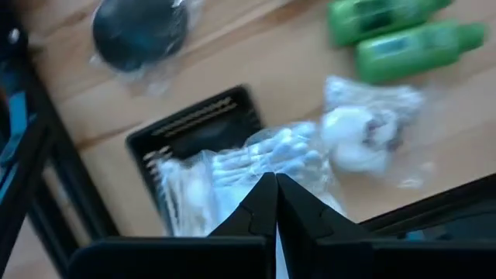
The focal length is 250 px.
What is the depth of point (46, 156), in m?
0.241
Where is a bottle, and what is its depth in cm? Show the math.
Location: (397, 55)
Endpoints: (416, 27), (427, 70)
Size in the image = √((427 - 416)² + (70 - 27)²) = 44 px
Physical size ≈ 3.7 cm
Distance from the camera = focal length × physical size / size in the image = 250 × 3.7 / 44 = 21.0 cm
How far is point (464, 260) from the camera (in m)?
0.035
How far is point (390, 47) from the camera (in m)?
0.211
